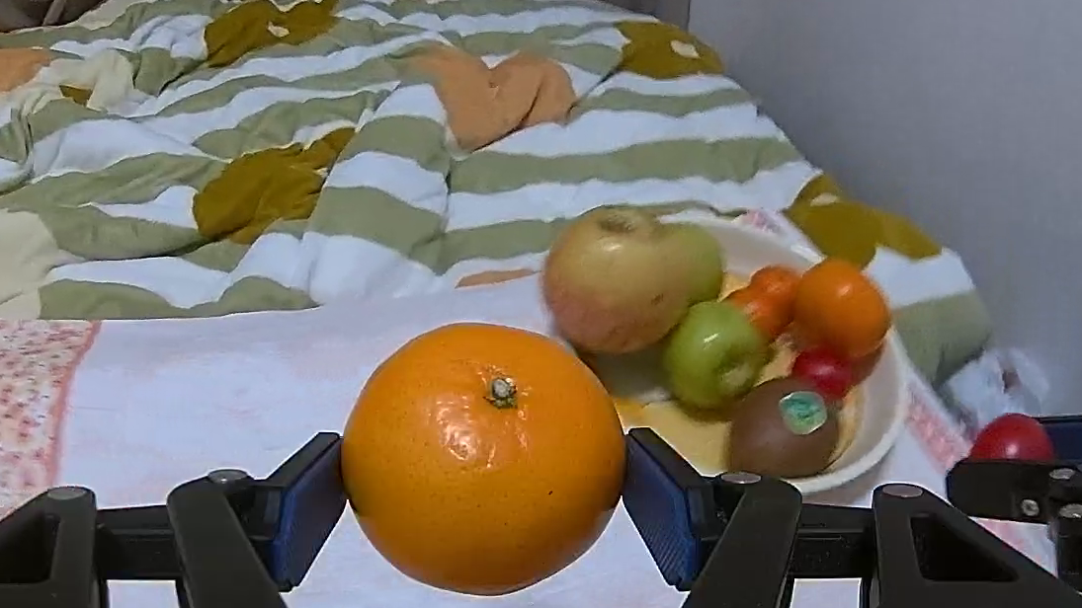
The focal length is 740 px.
For a two-finger grasp, how wide is the large orange at pixel (484, 458), in centimeters? Reply in plain English. The large orange at pixel (484, 458) is approximately 5.6 centimeters in width.
Depth estimate for the pink towel at pixel (171, 402), please. Use centimeters. Reply in plain English. Along the camera's viewing axis, the pink towel at pixel (171, 402) is 35.5 centimeters out.
How far off is the large orange at pixel (484, 458) from the pink towel at pixel (171, 402), in centimeters? Reply in plain English. A string stretched from the pink towel at pixel (171, 402) to the large orange at pixel (484, 458) would measure 28.1 centimeters.
